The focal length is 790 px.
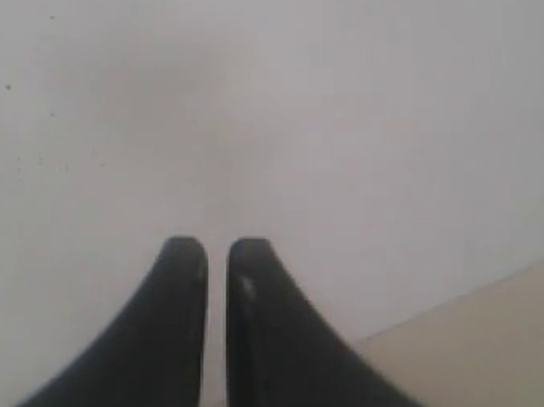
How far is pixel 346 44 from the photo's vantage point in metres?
0.738

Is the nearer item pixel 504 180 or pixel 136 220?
pixel 136 220

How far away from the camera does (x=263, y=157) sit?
73.4 cm

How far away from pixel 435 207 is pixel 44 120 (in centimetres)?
42.9

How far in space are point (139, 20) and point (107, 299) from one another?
0.245 meters

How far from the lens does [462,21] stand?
795mm

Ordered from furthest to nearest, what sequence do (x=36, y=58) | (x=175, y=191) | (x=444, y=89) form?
(x=444, y=89) > (x=175, y=191) > (x=36, y=58)

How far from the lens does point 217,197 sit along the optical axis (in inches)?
28.52

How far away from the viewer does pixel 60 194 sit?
651 millimetres

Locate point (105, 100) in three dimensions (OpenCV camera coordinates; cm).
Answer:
(-13.7, -8.4, 64.5)

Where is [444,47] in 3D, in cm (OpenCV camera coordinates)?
(17.3, -15.6, 79.5)

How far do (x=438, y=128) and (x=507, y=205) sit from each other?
14.7cm

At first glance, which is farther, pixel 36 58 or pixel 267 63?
pixel 267 63

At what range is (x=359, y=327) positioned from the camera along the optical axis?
858mm

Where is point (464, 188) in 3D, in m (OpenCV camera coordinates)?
(0.205, -0.018, 0.868)

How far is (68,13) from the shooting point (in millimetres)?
607

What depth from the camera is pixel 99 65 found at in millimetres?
632

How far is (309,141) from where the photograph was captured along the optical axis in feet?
2.470

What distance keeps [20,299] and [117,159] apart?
0.139 metres

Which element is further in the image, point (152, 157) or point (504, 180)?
point (504, 180)

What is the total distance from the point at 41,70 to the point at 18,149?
0.066 m

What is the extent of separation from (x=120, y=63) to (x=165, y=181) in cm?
11.4

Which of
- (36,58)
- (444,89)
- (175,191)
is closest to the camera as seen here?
(36,58)
